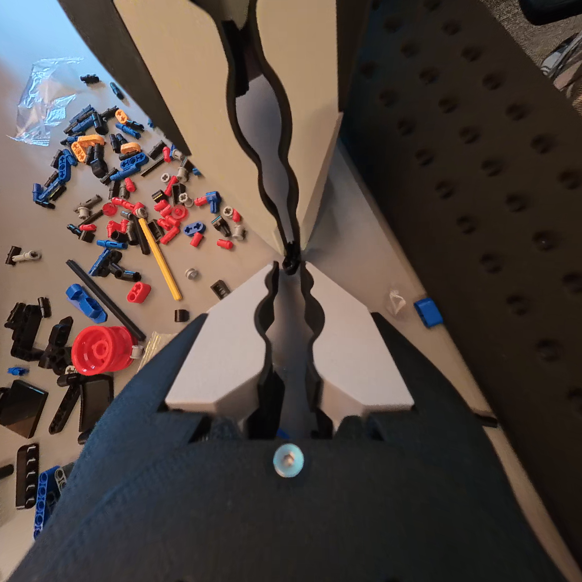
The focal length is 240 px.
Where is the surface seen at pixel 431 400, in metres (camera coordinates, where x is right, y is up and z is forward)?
(0.037, -0.029, 0.064)

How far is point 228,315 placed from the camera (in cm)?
9.4

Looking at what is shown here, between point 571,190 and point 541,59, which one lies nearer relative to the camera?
point 571,190

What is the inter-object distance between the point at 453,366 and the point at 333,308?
82 mm

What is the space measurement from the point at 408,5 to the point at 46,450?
37.0 centimetres

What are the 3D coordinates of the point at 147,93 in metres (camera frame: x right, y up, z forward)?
(-0.047, 0.064, 0.079)

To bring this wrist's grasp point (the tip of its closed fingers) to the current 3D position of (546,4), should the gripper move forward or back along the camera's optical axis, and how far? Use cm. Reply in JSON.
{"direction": "forward", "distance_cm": 8.4}

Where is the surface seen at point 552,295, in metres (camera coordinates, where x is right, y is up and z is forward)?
(0.116, -0.002, 0.108)

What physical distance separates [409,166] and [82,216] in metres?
0.235

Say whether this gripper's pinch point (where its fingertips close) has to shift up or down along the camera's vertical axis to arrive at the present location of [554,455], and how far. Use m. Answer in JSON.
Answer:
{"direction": "down", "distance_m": 0.084}

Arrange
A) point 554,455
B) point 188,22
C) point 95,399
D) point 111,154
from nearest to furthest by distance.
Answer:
point 188,22, point 554,455, point 95,399, point 111,154

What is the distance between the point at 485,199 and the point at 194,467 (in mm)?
157

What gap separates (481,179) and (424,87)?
0.206 ft

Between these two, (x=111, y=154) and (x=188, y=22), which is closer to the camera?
(x=188, y=22)

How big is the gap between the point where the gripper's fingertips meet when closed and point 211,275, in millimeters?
57

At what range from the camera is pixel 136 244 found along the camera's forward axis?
182mm

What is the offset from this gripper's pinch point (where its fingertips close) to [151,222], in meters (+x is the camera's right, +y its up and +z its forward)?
(-0.101, 0.034, 0.025)

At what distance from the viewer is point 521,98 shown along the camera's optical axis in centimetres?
12.4

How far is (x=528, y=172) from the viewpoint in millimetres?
118

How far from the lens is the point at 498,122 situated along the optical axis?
0.407 ft

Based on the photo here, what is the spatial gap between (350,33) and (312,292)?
0.288 ft

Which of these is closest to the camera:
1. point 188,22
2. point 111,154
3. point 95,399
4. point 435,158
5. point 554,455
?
point 188,22

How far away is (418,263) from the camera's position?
13.3 centimetres

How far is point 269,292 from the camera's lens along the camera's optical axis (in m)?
0.106

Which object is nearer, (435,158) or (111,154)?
(435,158)

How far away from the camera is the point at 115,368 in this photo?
16.0 cm

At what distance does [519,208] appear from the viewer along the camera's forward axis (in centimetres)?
11.6
